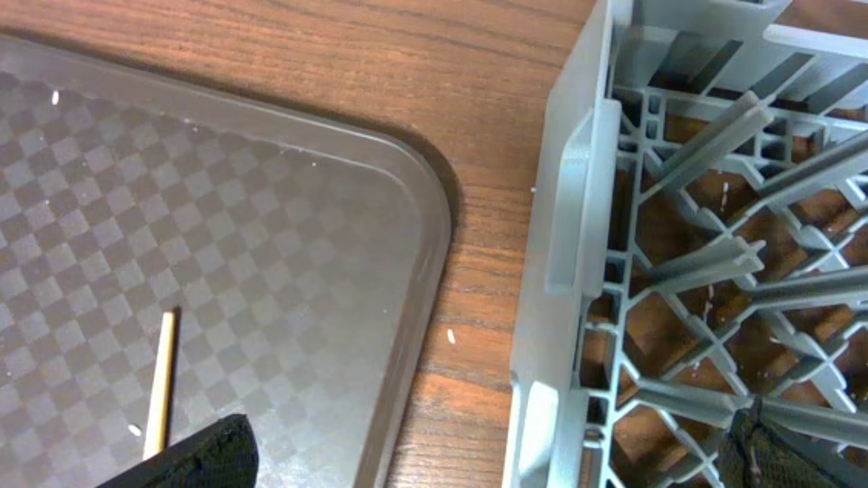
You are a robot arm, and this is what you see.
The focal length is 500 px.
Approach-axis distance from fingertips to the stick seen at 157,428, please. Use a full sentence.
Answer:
Projected onto the approach axis, the distance from the fingertips to the stick seen at 157,428 comes to 11.0 cm.
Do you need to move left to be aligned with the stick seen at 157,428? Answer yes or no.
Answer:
Yes.
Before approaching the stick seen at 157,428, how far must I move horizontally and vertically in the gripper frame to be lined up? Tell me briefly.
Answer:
The gripper should go 15.3 cm left and 9.3 cm down.
